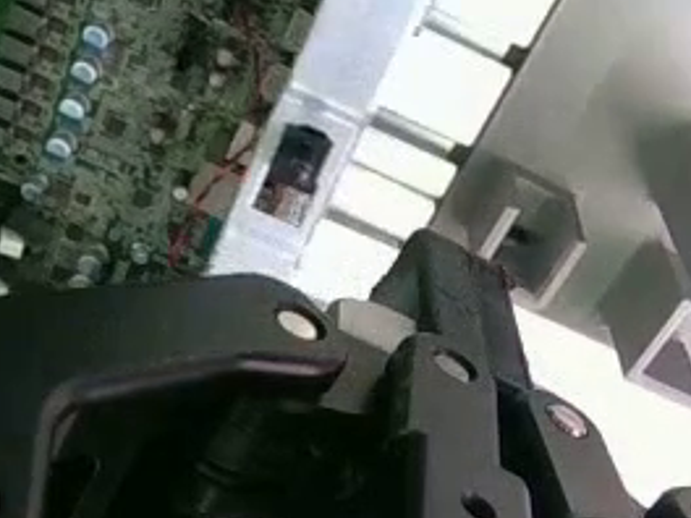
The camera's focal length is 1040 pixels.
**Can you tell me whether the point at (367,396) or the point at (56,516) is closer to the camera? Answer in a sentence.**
In this photo, of the point at (367,396) and the point at (56,516), the one closer to the camera is the point at (56,516).

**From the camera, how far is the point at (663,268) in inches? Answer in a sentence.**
The point at (663,268) lies at roughly 14.4 inches from the camera.

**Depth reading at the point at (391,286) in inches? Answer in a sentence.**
The point at (391,286) appears at a camera distance of 6.2 inches.

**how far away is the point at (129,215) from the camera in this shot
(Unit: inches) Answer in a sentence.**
The estimated depth of the point at (129,215) from the camera is 14.7 inches.

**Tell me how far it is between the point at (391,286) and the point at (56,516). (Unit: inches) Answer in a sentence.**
The distance from the point at (391,286) to the point at (56,516) is 2.9 inches.

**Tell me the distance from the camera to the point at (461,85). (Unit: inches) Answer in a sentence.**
From where the picture was taken, the point at (461,85) is about 14.3 inches away.

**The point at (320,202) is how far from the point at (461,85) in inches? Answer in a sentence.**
As the crow flies, the point at (461,85) to the point at (320,202) is 6.9 inches.

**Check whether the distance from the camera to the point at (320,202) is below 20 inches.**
yes

